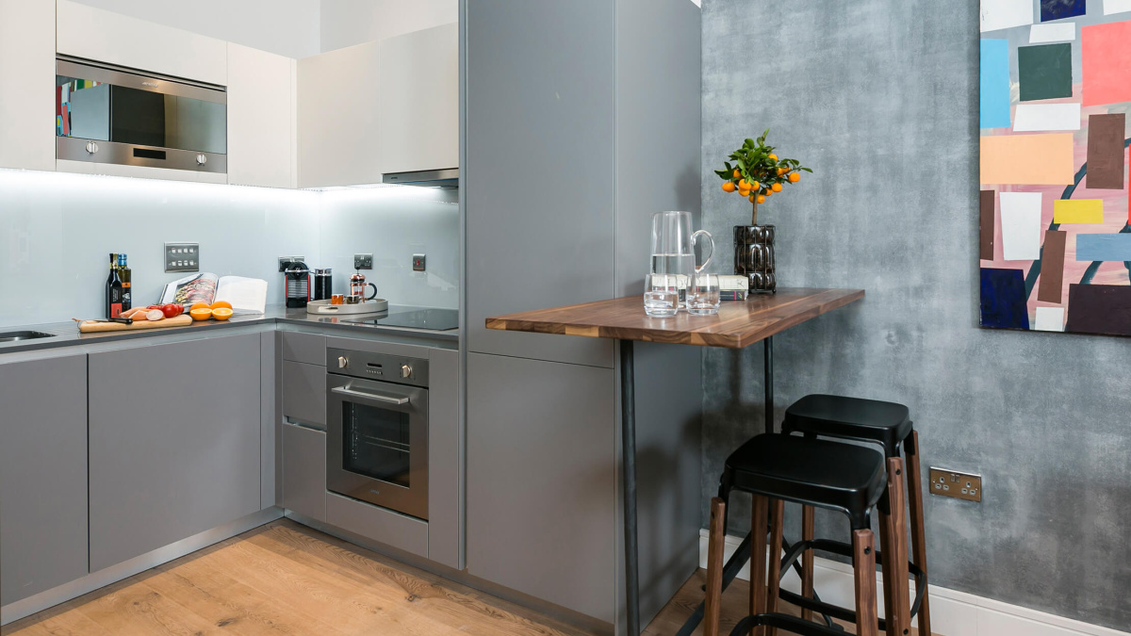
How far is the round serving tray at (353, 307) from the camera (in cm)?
283.8
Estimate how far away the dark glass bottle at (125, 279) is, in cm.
274.0
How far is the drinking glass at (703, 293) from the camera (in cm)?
149.7
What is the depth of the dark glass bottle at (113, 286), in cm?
269.9
